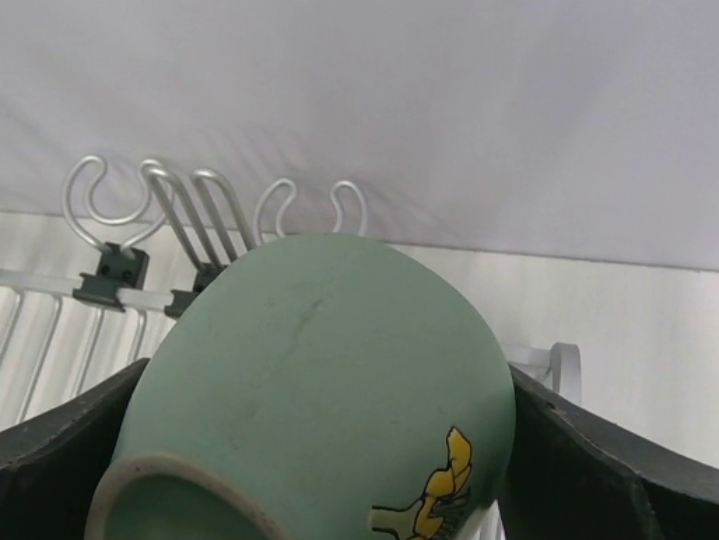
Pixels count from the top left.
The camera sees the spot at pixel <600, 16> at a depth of 14.1 cm.
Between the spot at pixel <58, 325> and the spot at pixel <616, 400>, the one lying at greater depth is the spot at pixel <58, 325>.
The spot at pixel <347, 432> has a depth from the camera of 8.3 cm.
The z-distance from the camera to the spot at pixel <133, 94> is 20.1 cm.
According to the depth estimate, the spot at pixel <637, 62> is 15.4 cm from the camera.
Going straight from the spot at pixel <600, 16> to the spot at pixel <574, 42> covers 1.0 cm.
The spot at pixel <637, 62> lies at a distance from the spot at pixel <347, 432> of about 13.3 cm.
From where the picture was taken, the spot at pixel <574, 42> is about 15.1 cm away.
